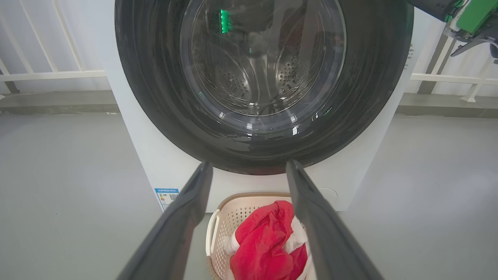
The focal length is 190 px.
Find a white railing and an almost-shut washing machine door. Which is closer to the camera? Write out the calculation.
White railing: pixel (51, 74), depth ~ 119.7 cm
Almost-shut washing machine door: pixel (155, 97), depth ~ 36.1 cm
Depths: 36.1 < 119.7
Answer: almost-shut washing machine door
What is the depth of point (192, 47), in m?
0.35
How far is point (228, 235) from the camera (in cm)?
48.3
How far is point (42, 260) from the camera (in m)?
0.50
